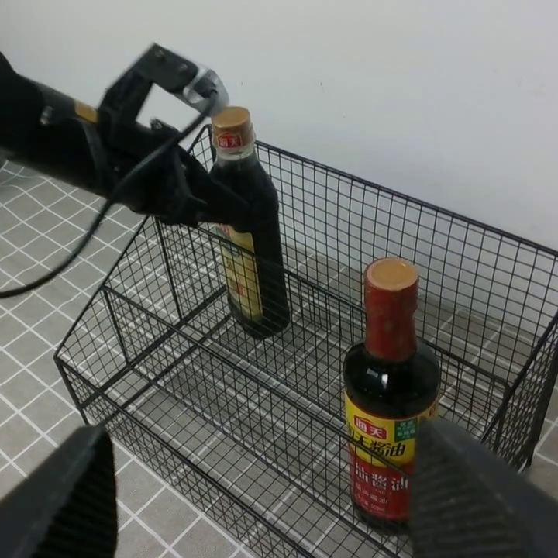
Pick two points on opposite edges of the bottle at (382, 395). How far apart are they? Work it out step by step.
Real size ≈ 6.2 cm
Edge pixels: (345, 395), (438, 395)
Size in the image = 438 − 345 = 93 px
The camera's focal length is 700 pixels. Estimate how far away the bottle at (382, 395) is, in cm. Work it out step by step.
Distance = focal length × real size ÷ size in the image = 700 × 6.2 ÷ 93 = 46.7 cm
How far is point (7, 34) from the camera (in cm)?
108.9
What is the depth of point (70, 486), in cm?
9.4
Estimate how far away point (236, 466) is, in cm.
68.9
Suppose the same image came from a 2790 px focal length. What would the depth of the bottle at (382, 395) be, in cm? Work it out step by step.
Distance = focal length × real size ÷ size in the image = 2790 × 6.2 ÷ 93 = 186.0 cm
